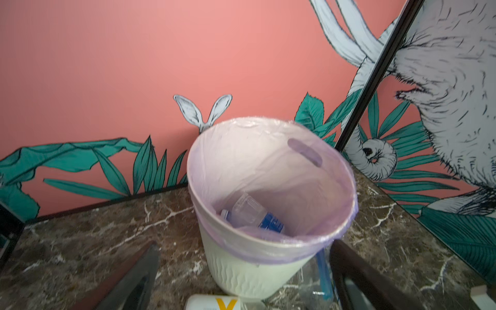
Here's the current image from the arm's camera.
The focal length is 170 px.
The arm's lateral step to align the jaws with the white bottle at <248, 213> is 2cm right.
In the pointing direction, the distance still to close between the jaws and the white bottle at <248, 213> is 31cm.
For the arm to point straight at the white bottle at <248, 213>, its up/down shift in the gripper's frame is 29cm down.
